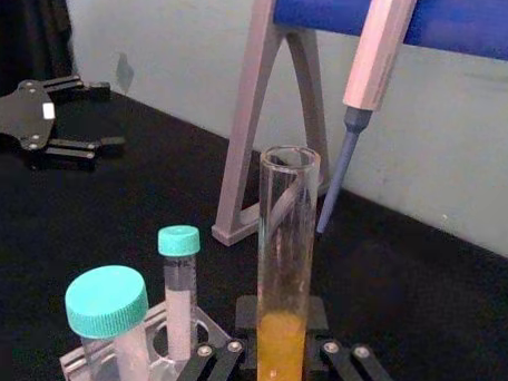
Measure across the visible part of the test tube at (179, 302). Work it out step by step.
Real span ≈ 7.1 cm
Edge pixels: (179, 225), (179, 360)
Span in the image = 360 - 225 = 135 px
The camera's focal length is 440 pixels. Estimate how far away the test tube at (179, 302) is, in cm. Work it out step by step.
Distance from the camera = focal length · real span / span in the image = 440 · 7.1 / 135 = 23.1 cm
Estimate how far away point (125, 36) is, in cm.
77.4
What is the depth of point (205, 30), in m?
0.618
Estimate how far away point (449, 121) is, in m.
0.411
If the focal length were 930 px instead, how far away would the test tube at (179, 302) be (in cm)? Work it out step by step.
Distance from the camera = focal length · real span / span in the image = 930 · 7.1 / 135 = 48.9 cm
